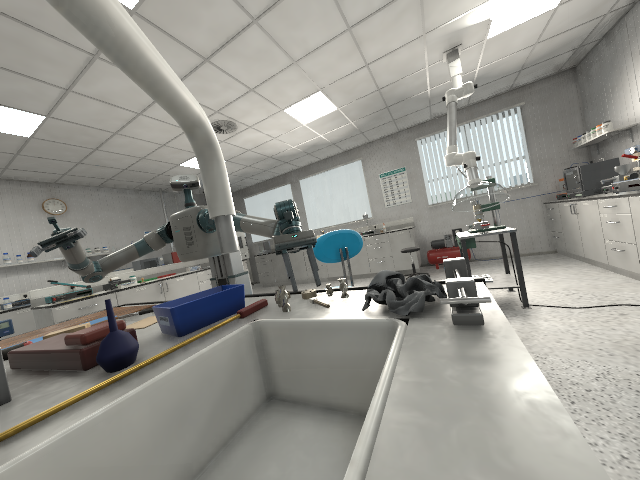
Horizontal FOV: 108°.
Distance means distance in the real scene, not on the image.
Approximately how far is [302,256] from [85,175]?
171.09 inches

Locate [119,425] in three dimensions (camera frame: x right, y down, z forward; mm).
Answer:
(-268, 248, 312)

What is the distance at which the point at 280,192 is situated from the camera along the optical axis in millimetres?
6485

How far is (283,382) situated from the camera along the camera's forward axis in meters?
0.530

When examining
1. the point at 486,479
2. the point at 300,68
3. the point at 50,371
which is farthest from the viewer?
the point at 300,68

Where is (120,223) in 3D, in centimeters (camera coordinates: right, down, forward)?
(-428.7, -35.5, 500.6)

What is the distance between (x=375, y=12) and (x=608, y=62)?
3487 mm

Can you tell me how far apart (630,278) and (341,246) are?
3358 millimetres

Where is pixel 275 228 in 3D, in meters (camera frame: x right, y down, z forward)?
(-0.208, -0.054, 1.090)

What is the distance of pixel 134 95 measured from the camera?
252.5 cm

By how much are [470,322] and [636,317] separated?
2.670 meters

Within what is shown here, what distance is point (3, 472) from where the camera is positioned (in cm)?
23.2

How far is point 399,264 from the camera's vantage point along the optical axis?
4.617 meters

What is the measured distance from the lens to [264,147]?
4482 mm

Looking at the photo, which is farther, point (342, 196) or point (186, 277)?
point (342, 196)

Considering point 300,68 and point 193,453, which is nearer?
point 193,453

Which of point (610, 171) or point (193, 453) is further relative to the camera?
point (610, 171)

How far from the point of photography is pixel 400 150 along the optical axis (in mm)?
5009

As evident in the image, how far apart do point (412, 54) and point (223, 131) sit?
275.2cm

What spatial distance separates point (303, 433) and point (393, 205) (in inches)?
202.79

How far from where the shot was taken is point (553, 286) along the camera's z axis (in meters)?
2.656

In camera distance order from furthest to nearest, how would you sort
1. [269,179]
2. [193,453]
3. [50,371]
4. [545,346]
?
[269,179] > [545,346] > [50,371] > [193,453]

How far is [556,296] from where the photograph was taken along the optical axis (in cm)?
239.1
